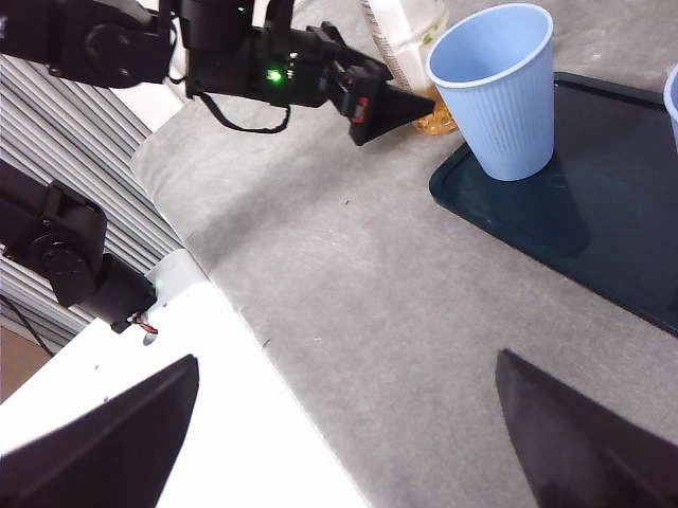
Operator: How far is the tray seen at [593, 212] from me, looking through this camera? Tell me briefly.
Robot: The tray seen at [593, 212] sits 33.1 cm from the camera.
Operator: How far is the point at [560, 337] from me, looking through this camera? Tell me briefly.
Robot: The point at [560, 337] sits 29.7 cm from the camera.
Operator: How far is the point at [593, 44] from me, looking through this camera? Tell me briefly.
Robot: The point at [593, 44] sits 43.2 cm from the camera.
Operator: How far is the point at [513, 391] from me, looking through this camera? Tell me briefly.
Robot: The point at [513, 391] sits 11.0 cm from the camera.
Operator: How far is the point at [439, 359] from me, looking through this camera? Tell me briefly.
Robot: The point at [439, 359] sits 32.6 cm from the camera.
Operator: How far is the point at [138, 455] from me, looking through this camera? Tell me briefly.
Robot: The point at [138, 455] sits 9.3 cm from the camera.
